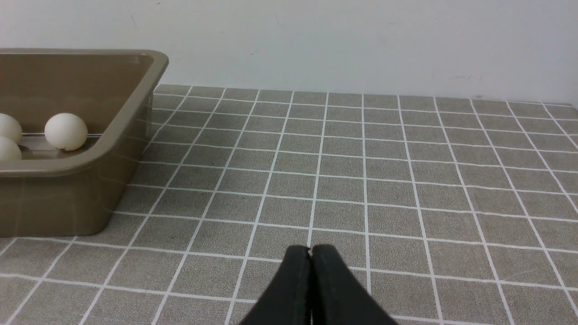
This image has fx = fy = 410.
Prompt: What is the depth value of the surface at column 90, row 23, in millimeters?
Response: 543 mm

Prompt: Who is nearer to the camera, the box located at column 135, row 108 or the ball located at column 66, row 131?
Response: the box

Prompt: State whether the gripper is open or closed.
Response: The gripper looks closed, with its fingertips together.

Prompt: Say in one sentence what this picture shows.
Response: The picture shows a gray, grid-lined surface with a brown bin of white balls at the left and a dark gripper at the bottom.

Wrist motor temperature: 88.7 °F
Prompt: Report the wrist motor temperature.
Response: The wrist motor temperature is 88.7 °F.

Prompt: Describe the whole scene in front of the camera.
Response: A gray surface marked with a grid of pale lines stretches back to a plain, light-colored wall. On the left is part of a brown open-topped container with rounded corners, holding a few round white objects. Dark gripper fingers reach in from the bottom edge of the view.

